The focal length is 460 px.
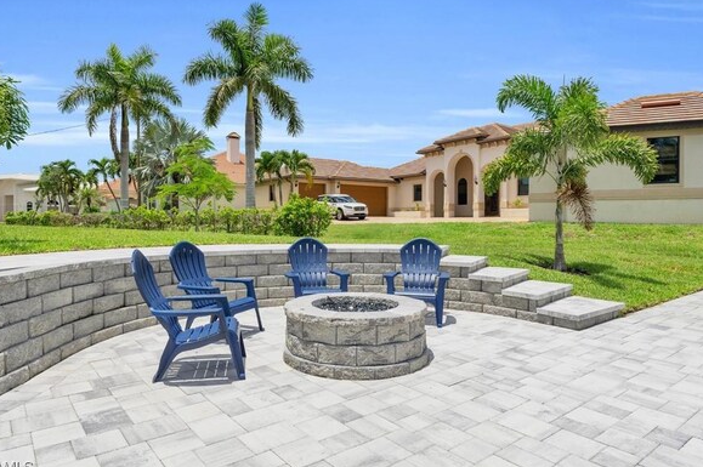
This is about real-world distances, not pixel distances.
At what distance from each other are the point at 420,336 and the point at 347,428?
1.73 metres

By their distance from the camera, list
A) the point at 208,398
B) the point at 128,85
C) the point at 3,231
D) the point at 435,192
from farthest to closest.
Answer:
the point at 435,192 > the point at 128,85 > the point at 3,231 > the point at 208,398

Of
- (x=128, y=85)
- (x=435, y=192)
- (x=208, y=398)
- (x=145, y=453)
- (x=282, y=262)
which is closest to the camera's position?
(x=145, y=453)

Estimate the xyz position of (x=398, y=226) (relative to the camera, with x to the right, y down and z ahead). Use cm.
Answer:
(206, -33, 2012)

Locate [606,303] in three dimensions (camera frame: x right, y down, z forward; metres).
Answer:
(4.07, 1.12, 7.49)

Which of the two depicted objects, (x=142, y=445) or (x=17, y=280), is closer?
(x=142, y=445)

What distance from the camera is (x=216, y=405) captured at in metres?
3.91

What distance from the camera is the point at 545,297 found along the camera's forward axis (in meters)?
7.35

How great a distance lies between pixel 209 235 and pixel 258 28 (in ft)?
41.2

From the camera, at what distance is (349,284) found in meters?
8.33

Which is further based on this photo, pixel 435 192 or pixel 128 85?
pixel 435 192

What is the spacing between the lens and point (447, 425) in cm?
363

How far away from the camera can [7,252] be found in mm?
7539

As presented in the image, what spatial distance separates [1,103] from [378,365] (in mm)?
8809

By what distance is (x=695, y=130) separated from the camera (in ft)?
57.2

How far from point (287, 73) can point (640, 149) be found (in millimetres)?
14778

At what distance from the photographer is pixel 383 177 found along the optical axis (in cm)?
3657

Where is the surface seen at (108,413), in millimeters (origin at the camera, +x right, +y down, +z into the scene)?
(-1982, 1463, 3705)

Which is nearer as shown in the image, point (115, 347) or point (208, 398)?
point (208, 398)

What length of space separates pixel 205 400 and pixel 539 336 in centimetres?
450

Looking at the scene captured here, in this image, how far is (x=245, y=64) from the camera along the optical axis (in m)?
20.3

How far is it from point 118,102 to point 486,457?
86.3 feet

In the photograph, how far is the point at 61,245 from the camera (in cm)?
863
